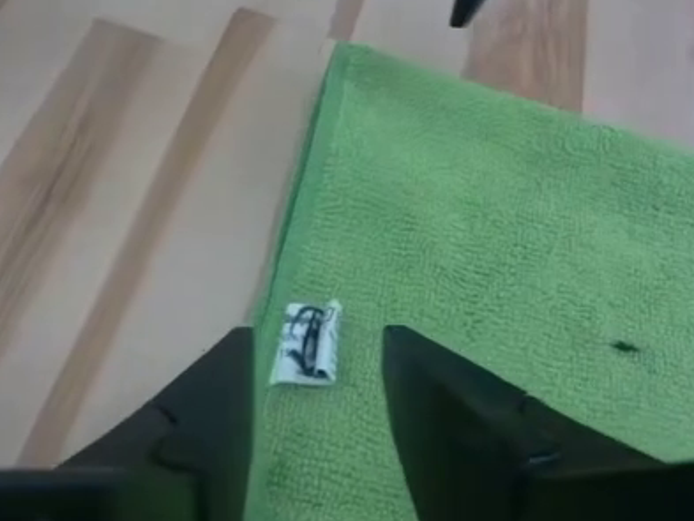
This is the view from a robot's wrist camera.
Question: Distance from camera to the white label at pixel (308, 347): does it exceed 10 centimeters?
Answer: yes

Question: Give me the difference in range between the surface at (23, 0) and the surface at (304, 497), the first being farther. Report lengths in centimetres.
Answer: 4.3

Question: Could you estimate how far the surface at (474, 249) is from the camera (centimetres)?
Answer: 19.1

